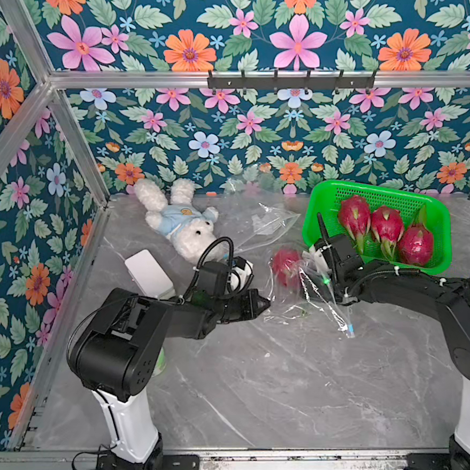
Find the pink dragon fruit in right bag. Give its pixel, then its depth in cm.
(387, 223), 103.9 cm
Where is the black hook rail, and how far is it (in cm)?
(243, 82), 92.7 cm
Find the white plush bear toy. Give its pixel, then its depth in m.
(176, 215), 1.054 m
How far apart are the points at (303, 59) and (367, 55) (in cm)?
15.0
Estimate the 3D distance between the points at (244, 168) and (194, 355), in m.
0.559
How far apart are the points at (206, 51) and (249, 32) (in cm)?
10.8
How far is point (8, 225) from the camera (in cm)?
85.3
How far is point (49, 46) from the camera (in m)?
0.896
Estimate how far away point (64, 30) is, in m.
0.871
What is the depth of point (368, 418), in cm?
82.2
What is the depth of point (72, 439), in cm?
79.7
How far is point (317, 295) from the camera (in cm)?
85.3
